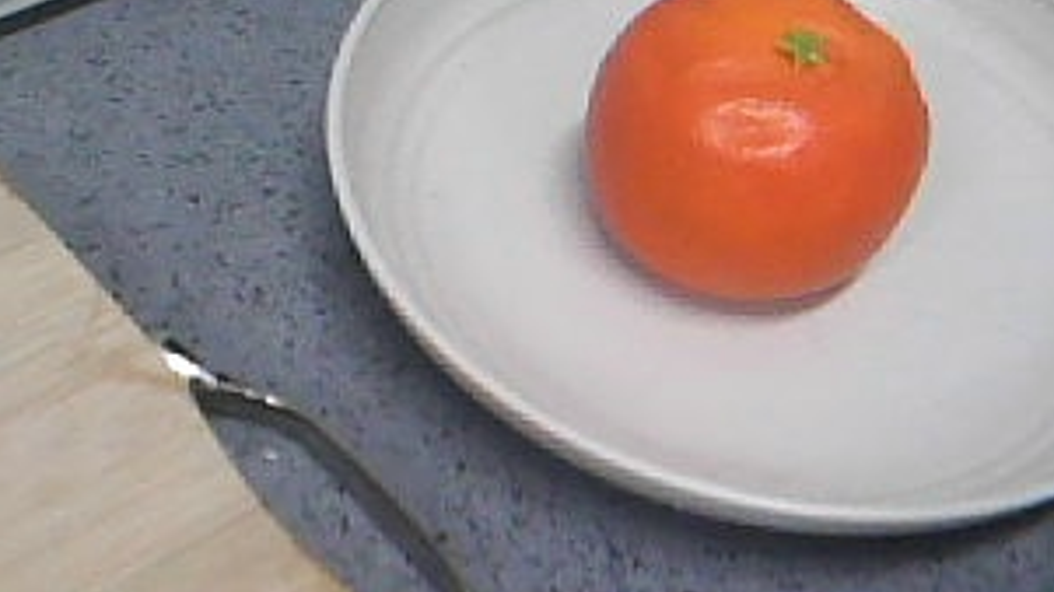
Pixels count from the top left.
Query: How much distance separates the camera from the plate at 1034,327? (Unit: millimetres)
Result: 385 mm
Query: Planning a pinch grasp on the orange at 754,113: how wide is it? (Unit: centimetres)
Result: 7 cm
